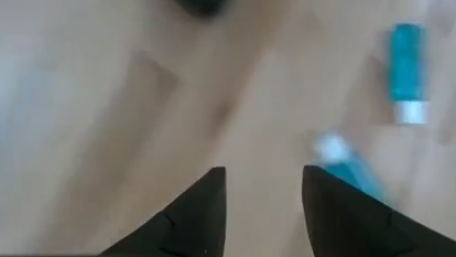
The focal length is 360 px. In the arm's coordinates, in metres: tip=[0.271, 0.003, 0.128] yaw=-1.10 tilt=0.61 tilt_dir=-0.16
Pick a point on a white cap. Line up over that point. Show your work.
White cap: at (411, 110)
Where the gripper would land: (170, 169)
Offset right in the picture ≈ 0.214 m
Offset up in the picture ≈ 0.049 m
Picture right, in the arm's axes = (cos(yaw), sin(yaw)) = (cos(-1.10), sin(-1.10)) = (0.454, -0.891)
Picture up, in the arm's axes = (-sin(yaw), cos(yaw)) = (0.891, 0.454)
Move = offset right * picture right + offset up * picture up = 0.214 * (0.454, -0.891) + 0.049 * (0.891, 0.454) = (0.141, -0.168) m
Goal = tip + move = (0.271, 0.003) + (0.141, -0.168) = (0.412, -0.165) m
Length of the move = sqrt(0.141^2 + (-0.168)^2) = 0.219 m
Lined up before moving (within 0.02 m)? 0.219 >= 0.02, so no
